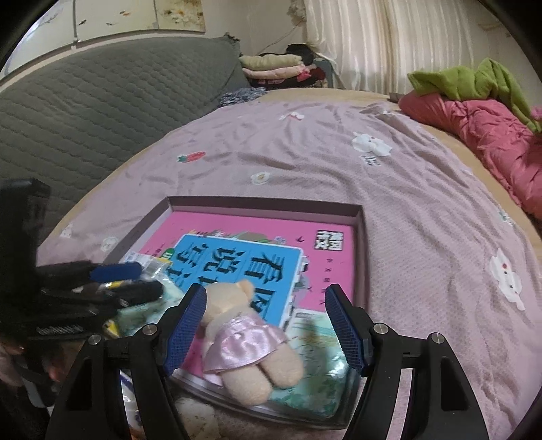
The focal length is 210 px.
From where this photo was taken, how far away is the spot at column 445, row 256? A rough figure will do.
18 cm
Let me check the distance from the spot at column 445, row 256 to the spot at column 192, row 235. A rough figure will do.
33 cm
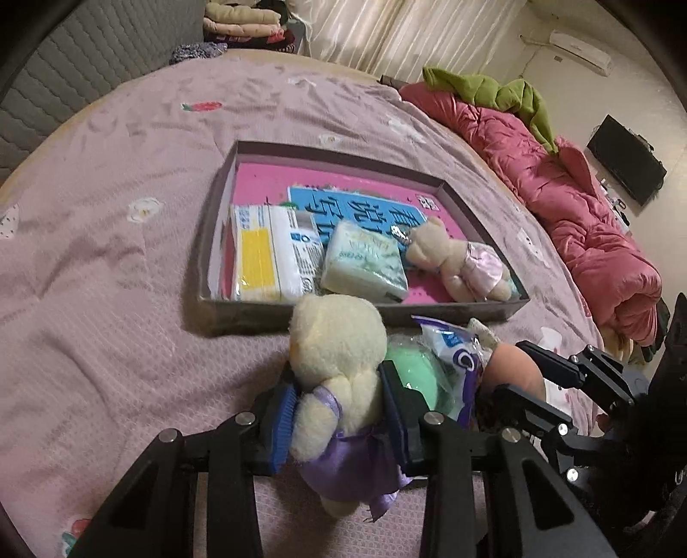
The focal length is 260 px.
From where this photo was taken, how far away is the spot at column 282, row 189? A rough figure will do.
25 cm
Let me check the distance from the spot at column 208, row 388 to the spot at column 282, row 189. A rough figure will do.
21 cm
